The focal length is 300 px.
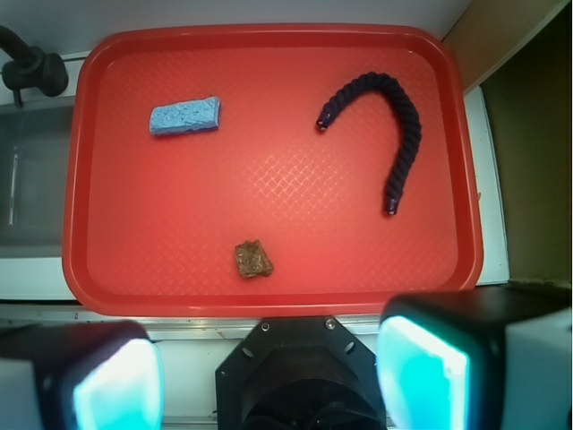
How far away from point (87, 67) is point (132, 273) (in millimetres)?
226

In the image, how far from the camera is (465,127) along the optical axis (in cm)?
29.6

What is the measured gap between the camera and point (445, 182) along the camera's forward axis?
304mm

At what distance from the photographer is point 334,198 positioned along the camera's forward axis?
301 mm

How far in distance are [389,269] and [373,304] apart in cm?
4.2

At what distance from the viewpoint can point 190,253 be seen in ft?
0.964

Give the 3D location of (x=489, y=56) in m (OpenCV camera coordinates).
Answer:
(0.211, -0.158, 0.264)

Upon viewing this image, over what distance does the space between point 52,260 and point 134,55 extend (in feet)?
0.790

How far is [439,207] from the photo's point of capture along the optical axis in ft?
0.990

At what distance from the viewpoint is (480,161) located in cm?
31.6

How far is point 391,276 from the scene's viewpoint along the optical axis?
29.4 cm

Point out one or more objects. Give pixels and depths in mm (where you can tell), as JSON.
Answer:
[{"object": "tray", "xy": [269, 304], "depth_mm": 275}, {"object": "blue sponge", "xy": [184, 116], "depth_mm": 298}, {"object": "brown lumpy rock", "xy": [254, 259], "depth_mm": 282}, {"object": "dark navy twisted rope", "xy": [410, 125]}]

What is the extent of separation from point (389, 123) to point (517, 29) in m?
0.137

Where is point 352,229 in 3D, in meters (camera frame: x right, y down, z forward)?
(0.081, 0.011, 0.298)

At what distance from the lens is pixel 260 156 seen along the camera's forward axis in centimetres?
30.5
